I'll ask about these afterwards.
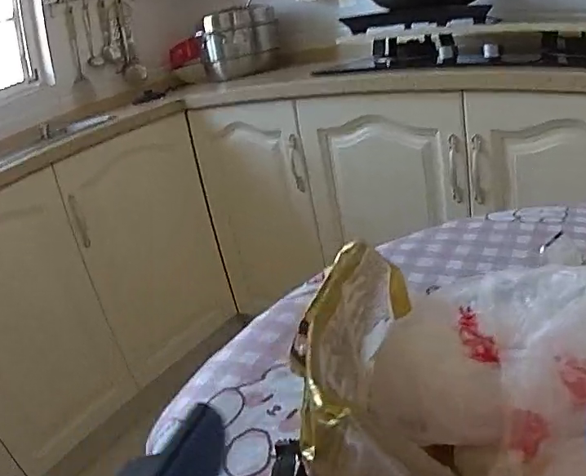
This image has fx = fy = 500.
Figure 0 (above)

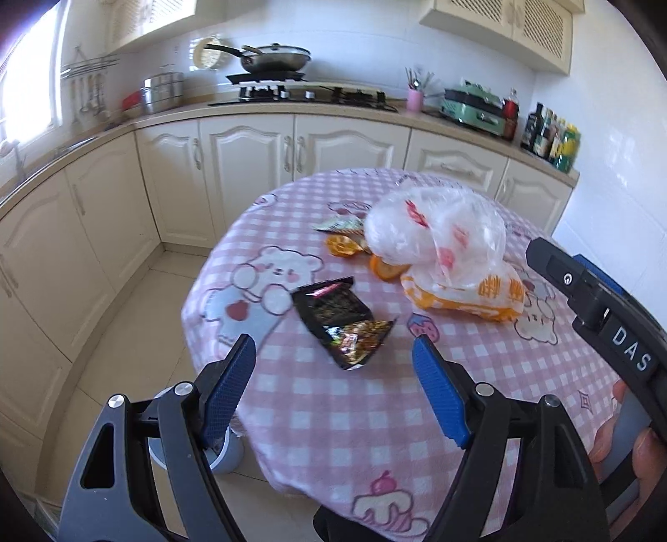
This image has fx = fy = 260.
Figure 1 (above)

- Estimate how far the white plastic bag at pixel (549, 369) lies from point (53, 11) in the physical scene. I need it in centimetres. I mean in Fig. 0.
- About 193.2 centimetres, straight-line.
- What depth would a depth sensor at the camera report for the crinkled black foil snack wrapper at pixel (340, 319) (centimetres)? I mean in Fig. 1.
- Close to 19.7 centimetres.
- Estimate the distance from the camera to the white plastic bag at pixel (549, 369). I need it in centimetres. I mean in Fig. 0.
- Maybe 15.9 centimetres.
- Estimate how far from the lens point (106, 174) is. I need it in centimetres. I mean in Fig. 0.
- It's 123.6 centimetres away.
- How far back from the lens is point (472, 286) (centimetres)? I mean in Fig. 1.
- Maybe 18.9 centimetres.
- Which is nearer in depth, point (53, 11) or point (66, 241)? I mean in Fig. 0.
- Point (66, 241), it seems.
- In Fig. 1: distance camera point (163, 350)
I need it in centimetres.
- 86.5 centimetres, roughly.
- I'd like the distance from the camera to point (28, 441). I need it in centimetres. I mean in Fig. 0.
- That's 109.2 centimetres.
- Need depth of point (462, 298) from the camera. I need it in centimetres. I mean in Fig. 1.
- It's 19.2 centimetres away.
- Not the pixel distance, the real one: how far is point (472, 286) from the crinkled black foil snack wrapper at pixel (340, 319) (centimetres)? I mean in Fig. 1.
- It's about 11.2 centimetres.
